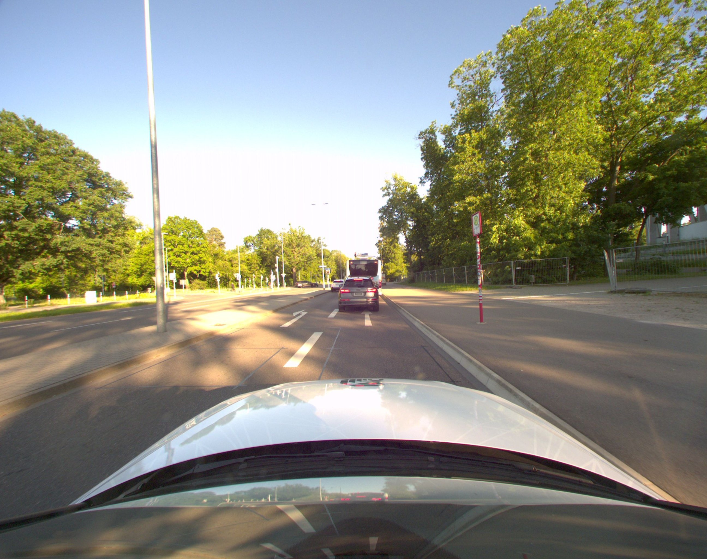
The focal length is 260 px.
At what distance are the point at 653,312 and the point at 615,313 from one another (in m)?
0.72

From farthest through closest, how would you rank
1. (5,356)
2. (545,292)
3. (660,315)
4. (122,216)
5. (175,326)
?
(122,216) → (545,292) → (175,326) → (660,315) → (5,356)

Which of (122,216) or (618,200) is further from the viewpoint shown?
(122,216)

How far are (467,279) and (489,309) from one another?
19.8m

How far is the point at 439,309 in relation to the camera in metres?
10.6

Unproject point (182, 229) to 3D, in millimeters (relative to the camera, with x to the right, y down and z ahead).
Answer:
(-48461, -13124, 72804)

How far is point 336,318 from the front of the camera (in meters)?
10.2

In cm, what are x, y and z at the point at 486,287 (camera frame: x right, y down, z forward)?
(1000, 74, 2063)

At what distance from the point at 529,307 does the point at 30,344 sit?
1471 cm

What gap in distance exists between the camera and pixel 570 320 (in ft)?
22.3

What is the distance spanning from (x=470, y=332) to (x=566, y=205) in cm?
2217

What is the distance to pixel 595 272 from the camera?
22.6 metres

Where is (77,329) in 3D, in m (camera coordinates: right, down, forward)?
(-9.57, 1.72, 9.00)

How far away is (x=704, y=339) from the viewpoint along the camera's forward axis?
4.52 m

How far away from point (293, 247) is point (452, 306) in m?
68.2

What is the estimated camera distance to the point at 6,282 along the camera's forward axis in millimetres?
29011

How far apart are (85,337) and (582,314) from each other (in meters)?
14.1

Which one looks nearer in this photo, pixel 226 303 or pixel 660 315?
pixel 660 315

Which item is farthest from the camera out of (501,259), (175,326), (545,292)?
(501,259)

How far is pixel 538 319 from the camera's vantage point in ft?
23.7

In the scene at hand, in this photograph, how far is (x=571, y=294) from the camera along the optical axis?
41.2 feet

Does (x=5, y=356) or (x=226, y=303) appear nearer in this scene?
(x=5, y=356)

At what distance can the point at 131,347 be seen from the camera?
5.61 metres
